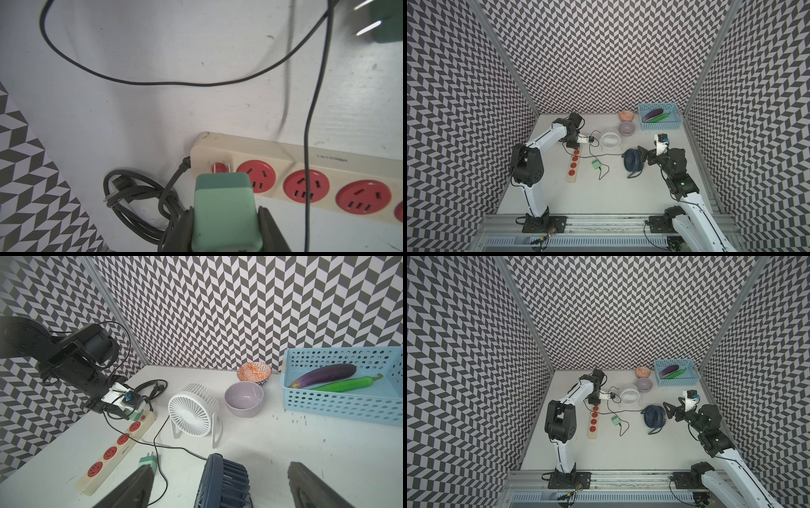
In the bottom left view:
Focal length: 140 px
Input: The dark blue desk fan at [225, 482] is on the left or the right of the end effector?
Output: Right!
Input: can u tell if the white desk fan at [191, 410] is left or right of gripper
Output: It's left for the white desk fan at [191, 410].
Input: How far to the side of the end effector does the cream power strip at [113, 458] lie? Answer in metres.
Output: Around 0.275m left.
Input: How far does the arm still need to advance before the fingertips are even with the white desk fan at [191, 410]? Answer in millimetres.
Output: 219mm more.
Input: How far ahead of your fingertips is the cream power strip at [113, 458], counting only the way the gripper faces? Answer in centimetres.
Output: Roughly 20.3cm.
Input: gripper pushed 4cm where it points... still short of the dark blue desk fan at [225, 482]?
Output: yes
